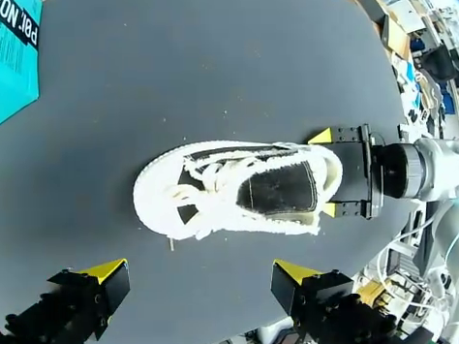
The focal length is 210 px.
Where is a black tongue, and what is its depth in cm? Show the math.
Location: (284, 190)
Edge pixels: (270, 170), (281, 214)
Size in pixels = sqrt((281 - 270)^2 + (214 - 170)^2) = 45 px
Actual size ≈ 3.9 cm
Depth = focal length * actual size / size in pixels = 210 * 3.9 / 45 = 18.2 cm
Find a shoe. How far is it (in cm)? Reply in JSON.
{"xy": [204, 188], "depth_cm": 18.9}
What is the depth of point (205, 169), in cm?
18.5
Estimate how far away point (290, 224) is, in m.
0.17
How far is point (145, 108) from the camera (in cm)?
22.5
